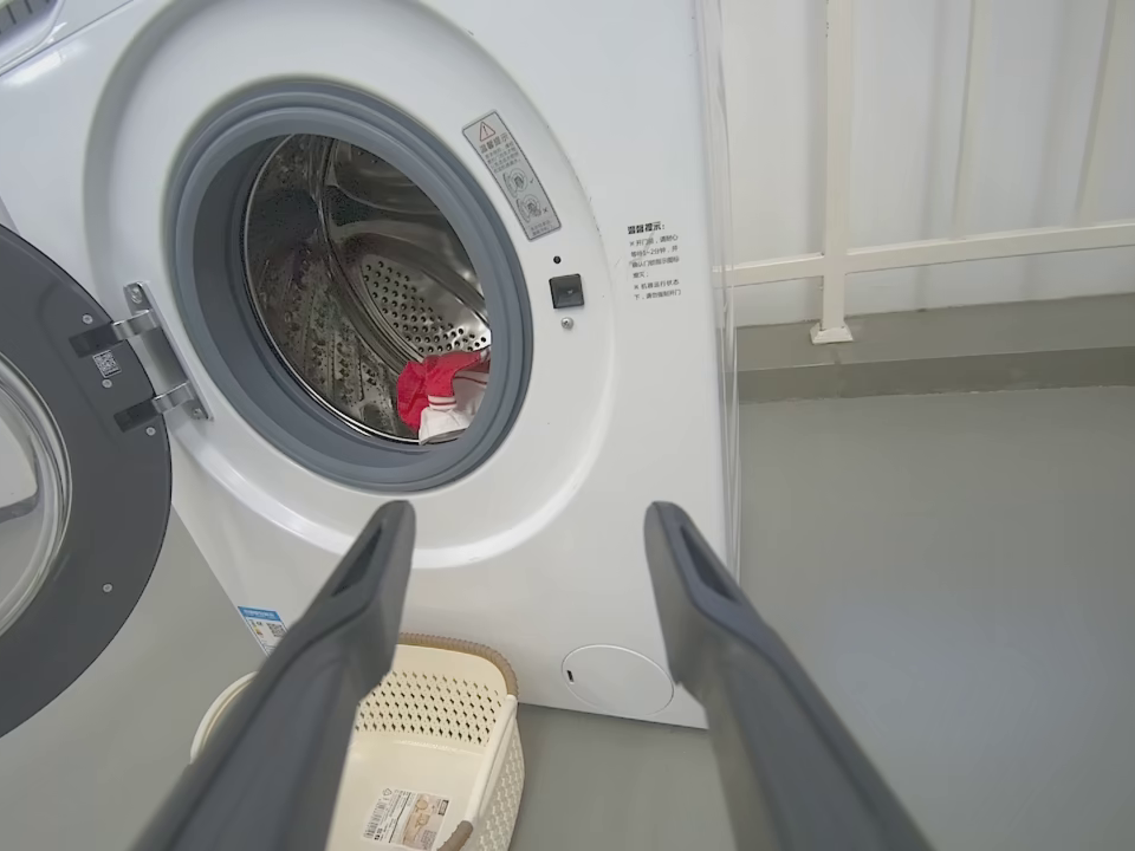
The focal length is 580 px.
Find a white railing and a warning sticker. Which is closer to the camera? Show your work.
White railing: pixel (1061, 240), depth ~ 86.6 cm
Warning sticker: pixel (488, 134), depth ~ 35.2 cm
Depths: 35.2 < 86.6
Closer to the camera: warning sticker
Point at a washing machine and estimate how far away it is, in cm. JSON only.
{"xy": [347, 193], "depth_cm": 70.5}
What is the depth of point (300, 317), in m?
0.717
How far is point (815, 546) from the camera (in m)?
0.739
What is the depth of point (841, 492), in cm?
82.3
